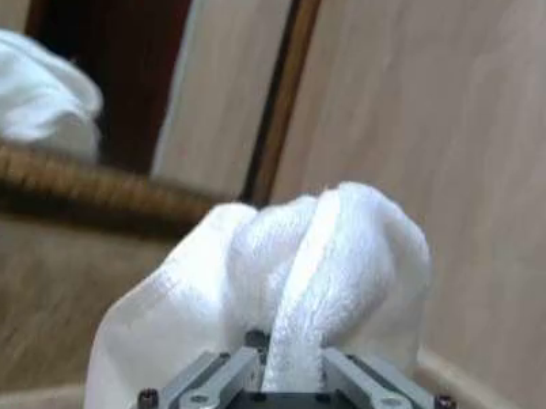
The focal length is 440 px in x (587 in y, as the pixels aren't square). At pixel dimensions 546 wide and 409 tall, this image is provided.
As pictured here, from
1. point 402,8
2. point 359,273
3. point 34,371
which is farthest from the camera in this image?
point 402,8

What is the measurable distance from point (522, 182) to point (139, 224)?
41.5 centimetres

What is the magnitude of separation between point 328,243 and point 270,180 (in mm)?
375

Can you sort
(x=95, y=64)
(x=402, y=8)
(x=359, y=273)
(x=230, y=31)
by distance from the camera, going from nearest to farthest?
(x=359, y=273), (x=402, y=8), (x=230, y=31), (x=95, y=64)

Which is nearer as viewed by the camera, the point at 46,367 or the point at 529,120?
the point at 46,367

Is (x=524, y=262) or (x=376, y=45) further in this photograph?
(x=376, y=45)

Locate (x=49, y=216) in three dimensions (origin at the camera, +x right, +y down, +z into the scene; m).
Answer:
(-0.198, 0.008, 0.382)

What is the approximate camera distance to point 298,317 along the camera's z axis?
0.179m

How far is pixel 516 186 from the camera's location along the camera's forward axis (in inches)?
19.52

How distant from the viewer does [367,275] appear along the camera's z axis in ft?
0.651

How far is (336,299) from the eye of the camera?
18.7 cm

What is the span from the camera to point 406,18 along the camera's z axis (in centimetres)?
60.1

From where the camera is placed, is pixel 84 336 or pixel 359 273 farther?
pixel 84 336

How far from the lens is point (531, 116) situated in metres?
0.496

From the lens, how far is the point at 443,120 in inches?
21.77

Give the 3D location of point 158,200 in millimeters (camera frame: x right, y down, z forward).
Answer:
(-118, -3, 449)

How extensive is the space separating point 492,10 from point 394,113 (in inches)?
5.69

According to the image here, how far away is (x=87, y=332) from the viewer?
0.429 m

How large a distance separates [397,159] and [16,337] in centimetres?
45.7

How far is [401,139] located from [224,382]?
489mm

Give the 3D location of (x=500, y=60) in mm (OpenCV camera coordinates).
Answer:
(266, -127, 523)

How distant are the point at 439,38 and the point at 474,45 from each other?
4.5 cm

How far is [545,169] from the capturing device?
482mm
